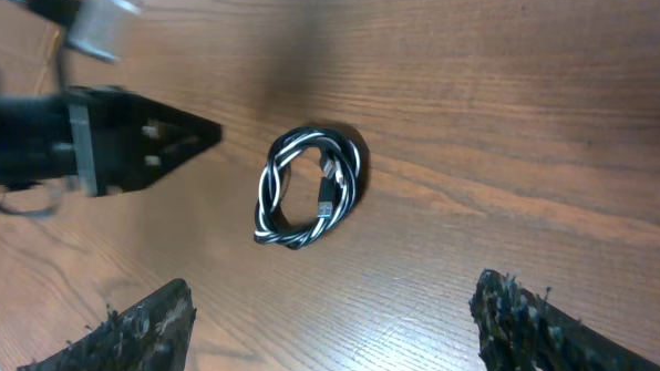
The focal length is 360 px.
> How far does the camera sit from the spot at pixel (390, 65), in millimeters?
About 336 millimeters from the camera.
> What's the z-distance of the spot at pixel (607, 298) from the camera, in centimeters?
That's 22 centimeters.
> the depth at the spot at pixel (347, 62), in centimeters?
The depth is 36 centimeters.
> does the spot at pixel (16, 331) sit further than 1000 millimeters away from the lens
nope
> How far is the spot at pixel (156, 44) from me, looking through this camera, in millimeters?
About 564 millimeters from the camera.
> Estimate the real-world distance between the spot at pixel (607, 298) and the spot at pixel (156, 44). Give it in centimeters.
Estimated: 64 centimeters.
